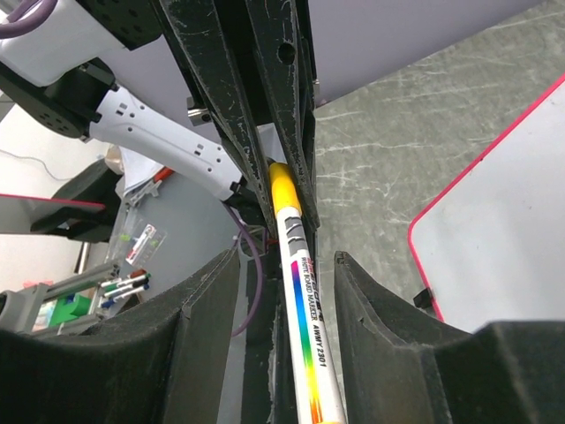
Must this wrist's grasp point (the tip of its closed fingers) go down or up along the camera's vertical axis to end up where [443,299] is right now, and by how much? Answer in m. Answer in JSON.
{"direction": "down", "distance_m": 0.079}

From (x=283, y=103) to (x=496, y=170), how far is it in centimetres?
30.5

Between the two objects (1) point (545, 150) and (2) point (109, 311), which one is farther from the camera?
(2) point (109, 311)

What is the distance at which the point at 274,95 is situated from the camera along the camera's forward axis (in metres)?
0.17

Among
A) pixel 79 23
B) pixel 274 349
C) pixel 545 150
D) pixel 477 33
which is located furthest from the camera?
pixel 477 33

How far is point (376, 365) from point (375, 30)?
2.314 ft

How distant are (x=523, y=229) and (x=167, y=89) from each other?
681mm

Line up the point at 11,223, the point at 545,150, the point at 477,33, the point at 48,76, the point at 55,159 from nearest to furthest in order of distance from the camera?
the point at 545,150
the point at 48,76
the point at 477,33
the point at 11,223
the point at 55,159

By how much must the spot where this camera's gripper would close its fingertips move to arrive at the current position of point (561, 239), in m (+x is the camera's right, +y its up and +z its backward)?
(0.237, -0.006, -0.165)

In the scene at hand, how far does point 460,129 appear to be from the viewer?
554 millimetres

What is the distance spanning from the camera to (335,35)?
676mm

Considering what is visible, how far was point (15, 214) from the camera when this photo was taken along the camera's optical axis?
108.5 centimetres

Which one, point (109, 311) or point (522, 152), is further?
point (109, 311)

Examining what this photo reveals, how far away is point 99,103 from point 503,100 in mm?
546

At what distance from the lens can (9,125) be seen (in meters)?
2.56

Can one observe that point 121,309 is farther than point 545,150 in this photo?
Yes

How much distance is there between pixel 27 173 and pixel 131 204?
6.760 feet

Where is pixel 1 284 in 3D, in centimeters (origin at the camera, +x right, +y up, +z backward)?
(-157.0, -40.7, -219.1)

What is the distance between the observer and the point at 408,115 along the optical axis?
2.048 ft

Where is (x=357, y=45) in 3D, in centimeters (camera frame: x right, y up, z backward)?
(13.6, 30.3, -68.9)

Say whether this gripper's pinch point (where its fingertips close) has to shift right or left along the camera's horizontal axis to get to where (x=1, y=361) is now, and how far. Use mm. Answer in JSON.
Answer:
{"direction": "left", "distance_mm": 29}

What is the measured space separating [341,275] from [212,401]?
0.05m

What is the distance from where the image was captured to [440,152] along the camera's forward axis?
1.815 feet

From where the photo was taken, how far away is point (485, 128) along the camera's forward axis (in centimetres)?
52.9

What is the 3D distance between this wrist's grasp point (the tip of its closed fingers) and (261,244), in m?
0.48

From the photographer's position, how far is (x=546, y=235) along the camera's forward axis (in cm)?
32.7

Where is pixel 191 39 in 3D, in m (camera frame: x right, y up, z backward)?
(-0.039, 0.074, -0.164)
